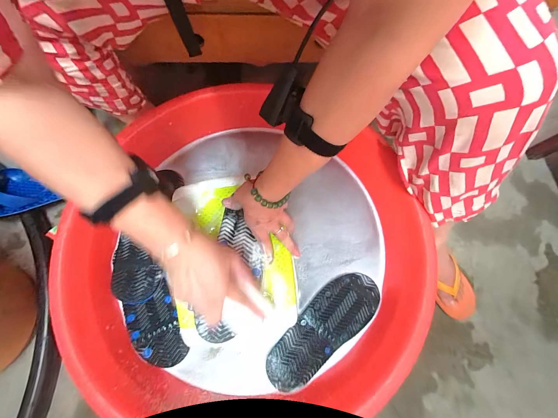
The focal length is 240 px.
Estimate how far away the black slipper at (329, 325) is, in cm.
45.4
